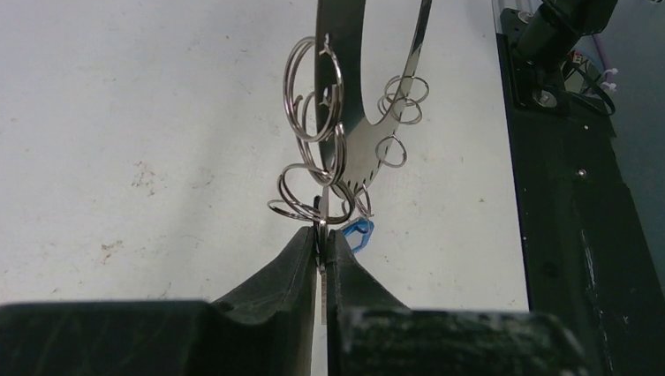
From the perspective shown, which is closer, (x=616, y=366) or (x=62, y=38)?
(x=616, y=366)

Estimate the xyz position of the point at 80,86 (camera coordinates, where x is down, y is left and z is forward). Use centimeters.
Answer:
(-10.1, 24.9, 37.9)

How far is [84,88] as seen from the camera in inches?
14.85

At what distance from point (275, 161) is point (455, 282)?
0.642 feet

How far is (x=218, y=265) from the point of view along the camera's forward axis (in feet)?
1.003

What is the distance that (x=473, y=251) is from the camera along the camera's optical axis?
34.6 centimetres

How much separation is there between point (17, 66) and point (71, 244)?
21.4 cm

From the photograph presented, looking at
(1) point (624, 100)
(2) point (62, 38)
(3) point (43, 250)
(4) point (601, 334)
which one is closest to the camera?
(3) point (43, 250)

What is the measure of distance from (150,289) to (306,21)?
0.360 metres

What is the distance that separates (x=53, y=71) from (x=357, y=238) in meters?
0.345

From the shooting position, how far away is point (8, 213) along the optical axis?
0.993 feet

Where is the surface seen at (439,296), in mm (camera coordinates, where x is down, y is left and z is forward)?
(91, -90, 319)

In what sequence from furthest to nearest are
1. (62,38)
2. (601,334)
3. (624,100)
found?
(624,100) > (62,38) > (601,334)

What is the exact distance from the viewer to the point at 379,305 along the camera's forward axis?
74mm

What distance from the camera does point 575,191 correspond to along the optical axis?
400 millimetres

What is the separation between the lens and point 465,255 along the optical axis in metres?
0.343

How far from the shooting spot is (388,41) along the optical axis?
484 millimetres

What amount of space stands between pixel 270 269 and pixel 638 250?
423 millimetres

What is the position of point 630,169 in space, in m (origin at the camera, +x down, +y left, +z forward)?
(-0.022, -0.342, 0.430)

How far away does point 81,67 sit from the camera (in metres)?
0.391

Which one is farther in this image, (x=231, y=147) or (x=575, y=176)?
(x=575, y=176)

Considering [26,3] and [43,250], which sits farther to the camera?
[26,3]

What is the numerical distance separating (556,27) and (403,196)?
291mm
